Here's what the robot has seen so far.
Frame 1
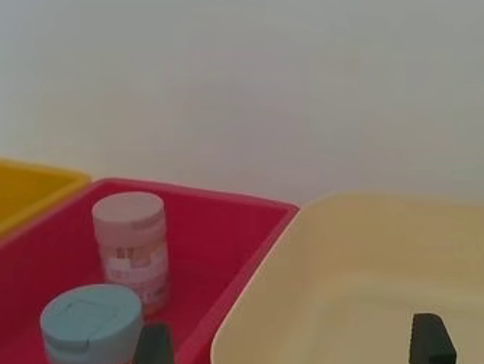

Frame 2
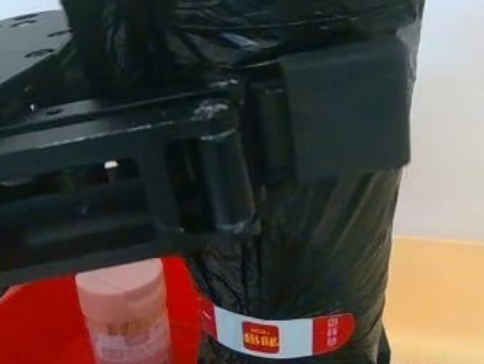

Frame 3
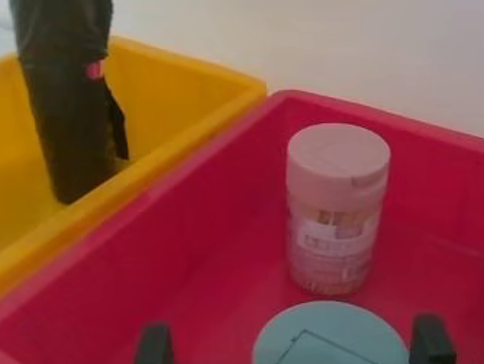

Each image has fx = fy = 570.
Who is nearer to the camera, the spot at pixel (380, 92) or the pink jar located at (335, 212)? the pink jar located at (335, 212)
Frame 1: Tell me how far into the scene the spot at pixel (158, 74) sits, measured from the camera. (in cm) 52.5 cm
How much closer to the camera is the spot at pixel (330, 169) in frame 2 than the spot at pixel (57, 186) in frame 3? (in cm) 28.2 cm
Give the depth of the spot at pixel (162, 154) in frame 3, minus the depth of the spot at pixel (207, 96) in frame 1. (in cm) -22.0 cm
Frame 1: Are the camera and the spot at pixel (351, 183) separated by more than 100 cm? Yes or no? no
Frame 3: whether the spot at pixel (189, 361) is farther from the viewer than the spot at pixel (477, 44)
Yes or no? no
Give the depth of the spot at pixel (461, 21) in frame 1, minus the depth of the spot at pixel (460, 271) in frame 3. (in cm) 10.3 cm
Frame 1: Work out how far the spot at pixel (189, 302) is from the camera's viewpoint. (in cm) 43.1 cm
